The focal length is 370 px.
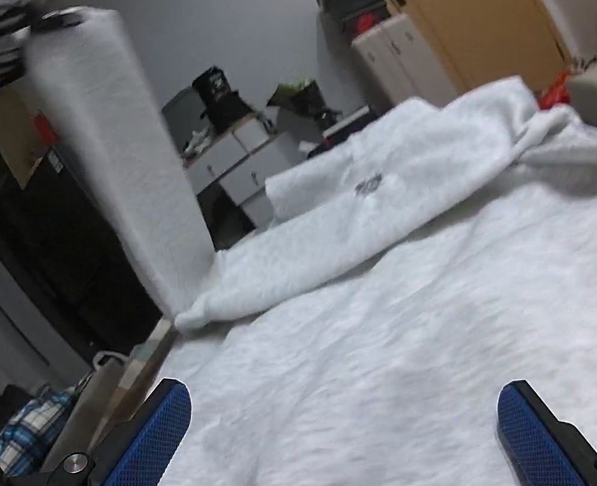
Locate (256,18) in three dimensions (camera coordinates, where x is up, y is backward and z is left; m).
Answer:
(1.212, -1.743, 0.263)

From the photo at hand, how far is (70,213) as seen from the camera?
1.893 meters

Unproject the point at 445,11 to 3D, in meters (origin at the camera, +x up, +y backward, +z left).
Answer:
(1.244, -1.573, -0.723)

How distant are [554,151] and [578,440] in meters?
0.211

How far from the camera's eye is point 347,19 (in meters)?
1.379

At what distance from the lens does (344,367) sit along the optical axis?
0.144 m

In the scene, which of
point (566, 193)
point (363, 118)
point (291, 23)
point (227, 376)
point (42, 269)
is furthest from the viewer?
point (42, 269)

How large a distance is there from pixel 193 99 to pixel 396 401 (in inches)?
80.86

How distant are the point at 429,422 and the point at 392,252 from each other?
187 millimetres

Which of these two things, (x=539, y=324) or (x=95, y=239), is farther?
(x=95, y=239)

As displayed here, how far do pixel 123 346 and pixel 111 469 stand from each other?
2732 millimetres

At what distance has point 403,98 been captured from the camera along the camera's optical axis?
1.363 m

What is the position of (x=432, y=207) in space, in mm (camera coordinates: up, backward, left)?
(29, -274, -103)

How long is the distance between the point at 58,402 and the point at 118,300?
6.263 ft

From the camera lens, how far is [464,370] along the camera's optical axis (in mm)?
113

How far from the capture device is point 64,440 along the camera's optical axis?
0.363m

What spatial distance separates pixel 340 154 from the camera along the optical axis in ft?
1.660

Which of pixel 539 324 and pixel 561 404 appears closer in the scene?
pixel 561 404

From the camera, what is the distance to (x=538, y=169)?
0.733ft

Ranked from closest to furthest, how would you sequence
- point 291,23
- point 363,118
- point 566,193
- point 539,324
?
point 539,324 < point 566,193 < point 363,118 < point 291,23

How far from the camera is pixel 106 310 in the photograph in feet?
7.377

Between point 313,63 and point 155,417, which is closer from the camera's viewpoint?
point 155,417

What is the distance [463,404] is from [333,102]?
6.381ft
